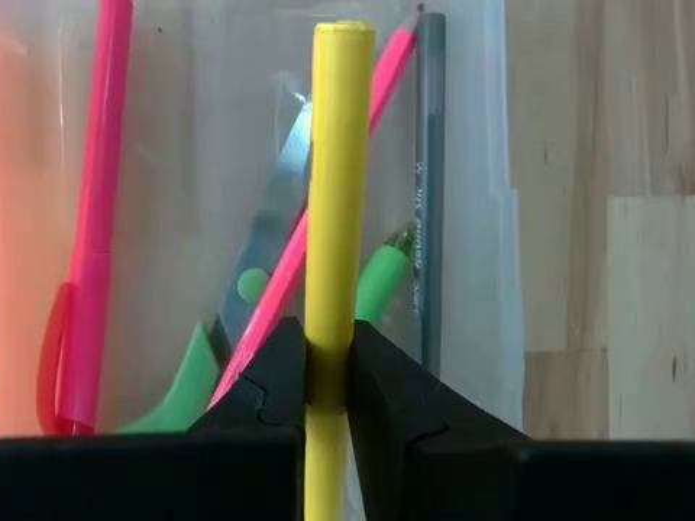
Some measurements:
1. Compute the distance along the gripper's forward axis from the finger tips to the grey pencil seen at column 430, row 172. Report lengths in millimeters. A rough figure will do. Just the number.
41
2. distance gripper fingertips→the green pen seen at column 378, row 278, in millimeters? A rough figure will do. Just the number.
33
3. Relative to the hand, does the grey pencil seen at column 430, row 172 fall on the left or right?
right
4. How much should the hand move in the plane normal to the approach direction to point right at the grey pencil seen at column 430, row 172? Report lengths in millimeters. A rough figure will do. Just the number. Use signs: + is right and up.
[30, 34]
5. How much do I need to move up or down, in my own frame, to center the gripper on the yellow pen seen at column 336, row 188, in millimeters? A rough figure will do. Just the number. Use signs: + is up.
40
